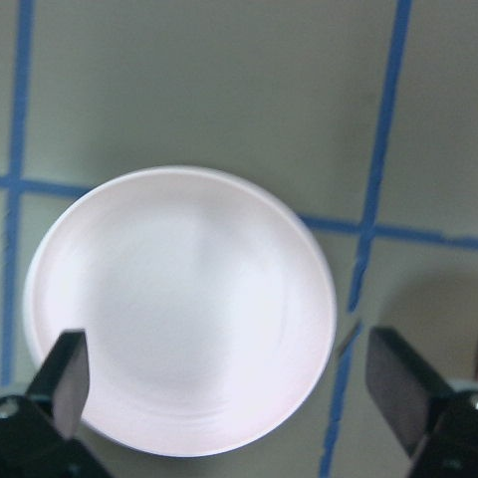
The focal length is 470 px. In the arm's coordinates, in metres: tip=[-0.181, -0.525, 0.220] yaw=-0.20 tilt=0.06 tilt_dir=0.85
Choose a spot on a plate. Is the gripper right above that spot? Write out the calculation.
Plate: pixel (194, 281)
Spot straight below the gripper: (206, 246)
Offset right in the image ≈ -0.010 m
Offset up in the image ≈ -0.027 m
Image right, in the arm's axes = (cos(yaw), sin(yaw)) = (cos(-0.20), sin(-0.20)) = (0.980, -0.199)
Image up, in the arm's axes = (-sin(yaw), cos(yaw)) = (0.199, 0.980)
Move = offset right × image right + offset up × image up = -0.010 × (0.980, -0.199) + (-0.027) × (0.199, 0.980) = (-0.015, -0.024) m
Target = tip + move = (-0.181, -0.525) + (-0.015, -0.024) = (-0.196, -0.549) m
Distance to move = √((-0.015)² + (-0.024)²) = 0.028 m
Lined up (within 0.02 m)? 0.028 ≥ 0.02, so no
